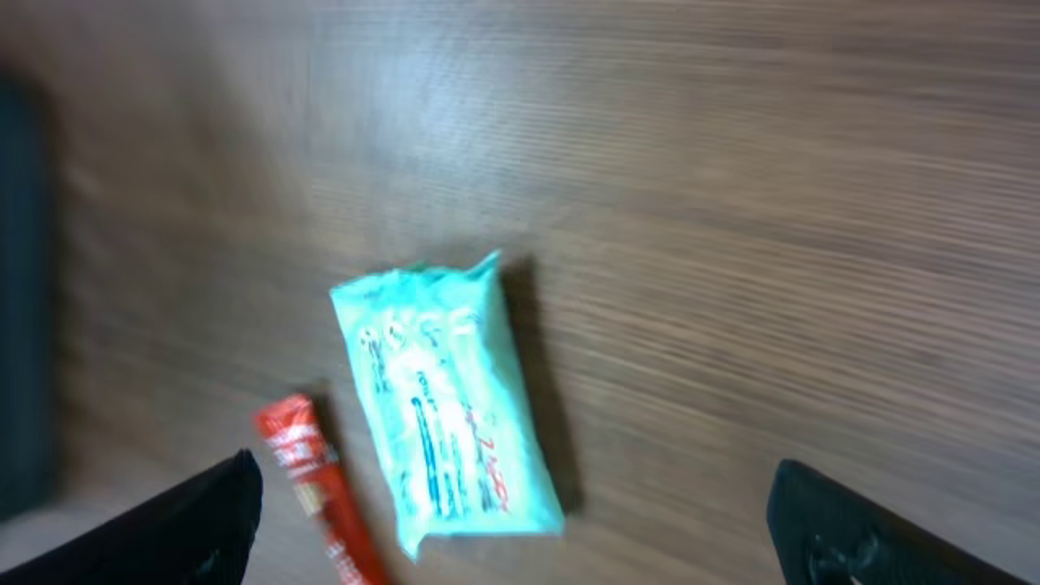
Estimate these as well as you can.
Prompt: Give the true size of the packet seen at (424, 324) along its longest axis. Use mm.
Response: I make the packet seen at (424, 324) about 110 mm.

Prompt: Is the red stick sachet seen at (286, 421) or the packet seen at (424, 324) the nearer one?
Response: The packet, it seems.

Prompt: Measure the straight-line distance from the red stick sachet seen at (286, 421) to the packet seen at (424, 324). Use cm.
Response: Around 11.0 cm.

